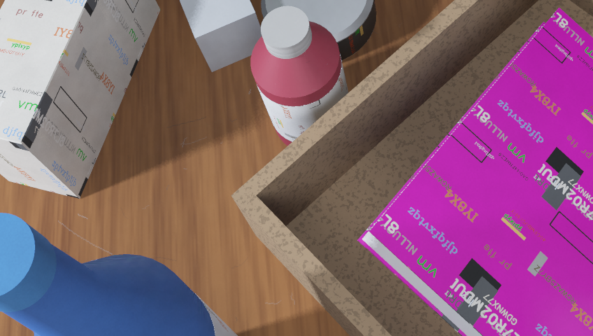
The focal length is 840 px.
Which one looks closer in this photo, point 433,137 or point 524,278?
point 524,278

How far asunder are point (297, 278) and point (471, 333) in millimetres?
141

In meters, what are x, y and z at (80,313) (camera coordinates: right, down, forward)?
(-0.081, 0.055, 0.316)

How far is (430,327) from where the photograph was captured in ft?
1.784

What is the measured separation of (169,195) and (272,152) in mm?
82

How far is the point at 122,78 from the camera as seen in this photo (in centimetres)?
65.0

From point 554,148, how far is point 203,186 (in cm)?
25.0

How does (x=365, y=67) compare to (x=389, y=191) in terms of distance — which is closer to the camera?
(x=389, y=191)

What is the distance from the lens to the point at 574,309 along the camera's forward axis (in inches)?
18.67

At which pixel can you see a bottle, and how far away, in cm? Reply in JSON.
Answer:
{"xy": [296, 71], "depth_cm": 52.7}

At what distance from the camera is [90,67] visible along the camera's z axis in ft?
1.974

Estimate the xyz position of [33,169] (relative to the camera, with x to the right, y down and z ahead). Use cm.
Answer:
(-18.5, 0.1, 59.1)

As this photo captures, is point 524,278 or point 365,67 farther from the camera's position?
point 365,67

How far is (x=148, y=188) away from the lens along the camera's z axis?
0.622 m

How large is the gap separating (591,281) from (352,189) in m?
0.177

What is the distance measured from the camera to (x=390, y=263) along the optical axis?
0.472 meters

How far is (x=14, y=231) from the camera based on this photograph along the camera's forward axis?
0.925 feet

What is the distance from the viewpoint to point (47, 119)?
1.848 ft
